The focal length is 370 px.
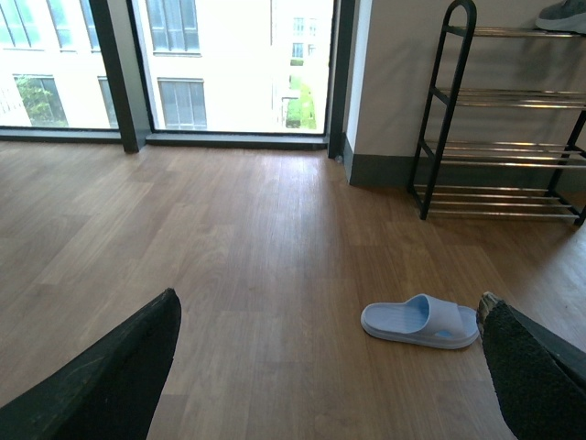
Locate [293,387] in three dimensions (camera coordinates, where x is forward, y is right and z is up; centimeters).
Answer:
(63.5, 0.2, -28.2)

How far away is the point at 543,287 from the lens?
855mm

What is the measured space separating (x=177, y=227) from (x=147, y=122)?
2.853ft

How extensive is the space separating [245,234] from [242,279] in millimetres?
196

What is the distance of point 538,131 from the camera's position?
3.999 feet

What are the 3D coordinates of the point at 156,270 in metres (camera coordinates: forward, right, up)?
(0.886, -0.331, -0.111)

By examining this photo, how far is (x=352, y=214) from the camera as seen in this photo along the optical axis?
1.143 m

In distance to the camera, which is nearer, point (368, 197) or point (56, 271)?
point (56, 271)

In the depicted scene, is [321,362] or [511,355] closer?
[511,355]

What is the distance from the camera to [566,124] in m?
1.202

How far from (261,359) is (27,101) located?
6.142 ft

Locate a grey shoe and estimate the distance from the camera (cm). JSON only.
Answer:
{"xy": [563, 15], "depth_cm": 94.2}

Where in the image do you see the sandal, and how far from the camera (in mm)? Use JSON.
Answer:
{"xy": [420, 321], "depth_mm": 742}

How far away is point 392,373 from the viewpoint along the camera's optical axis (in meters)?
0.662

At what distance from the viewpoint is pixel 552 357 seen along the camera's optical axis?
0.074m

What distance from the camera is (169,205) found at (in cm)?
117.0

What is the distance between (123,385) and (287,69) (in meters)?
1.786

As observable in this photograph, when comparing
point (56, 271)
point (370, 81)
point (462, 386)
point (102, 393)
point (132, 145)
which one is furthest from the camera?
point (132, 145)

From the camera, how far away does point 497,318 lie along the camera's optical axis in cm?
9.0
